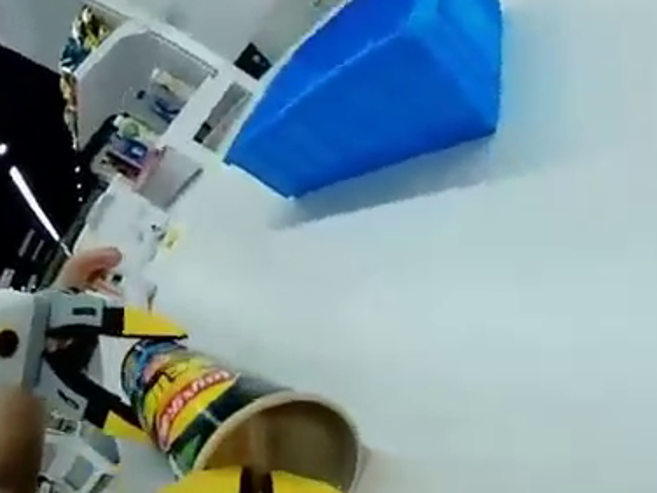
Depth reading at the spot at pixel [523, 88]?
Roughly 175 mm from the viewpoint.

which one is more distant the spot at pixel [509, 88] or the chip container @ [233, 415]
Looks like the spot at pixel [509, 88].

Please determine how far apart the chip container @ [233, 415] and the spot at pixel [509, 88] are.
About 216 mm apart.

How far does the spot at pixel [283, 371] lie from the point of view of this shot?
Approximately 206 mm.

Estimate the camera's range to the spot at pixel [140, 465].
About 277 mm from the camera.

